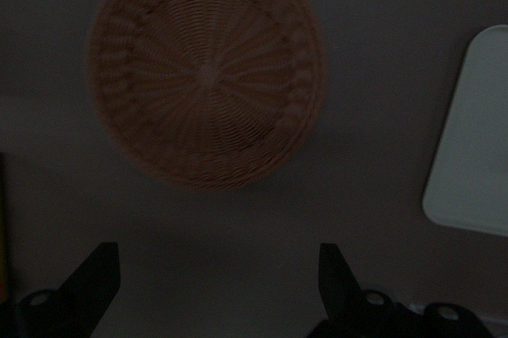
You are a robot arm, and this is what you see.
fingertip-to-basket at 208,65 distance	321mm
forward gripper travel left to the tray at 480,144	281mm
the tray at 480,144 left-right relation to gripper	right
